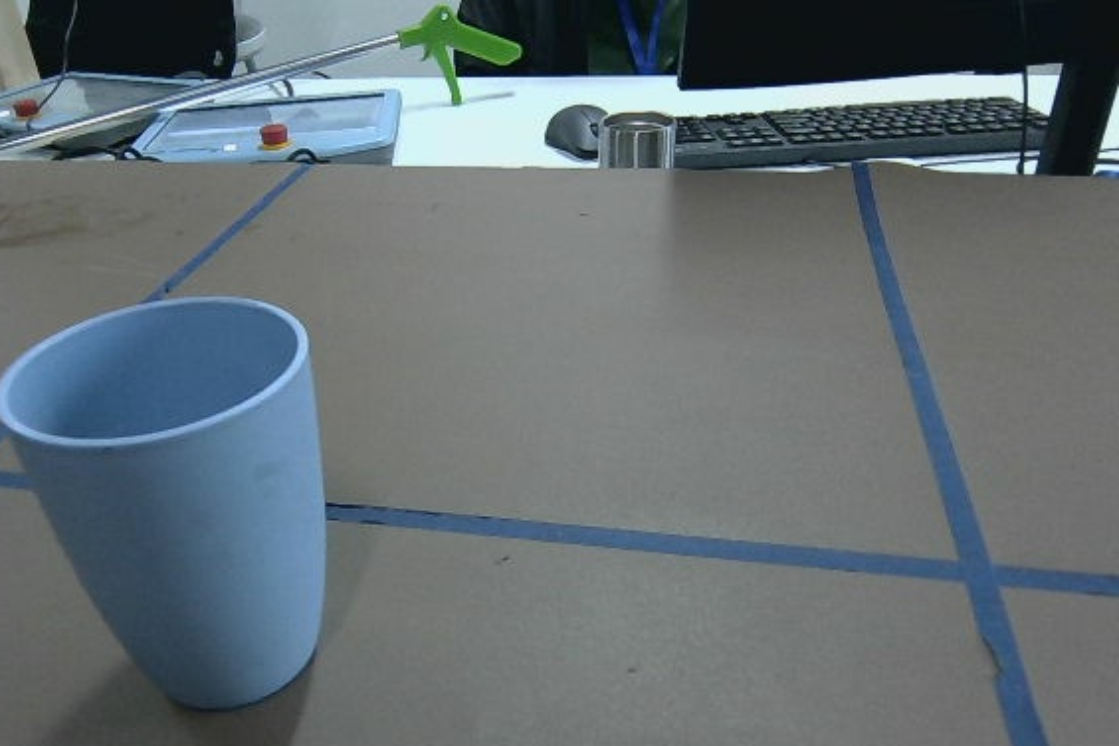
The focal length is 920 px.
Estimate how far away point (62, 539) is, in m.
0.241
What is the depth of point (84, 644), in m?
0.304
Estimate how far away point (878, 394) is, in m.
0.400
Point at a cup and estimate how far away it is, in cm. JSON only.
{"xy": [201, 592], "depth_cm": 24.6}
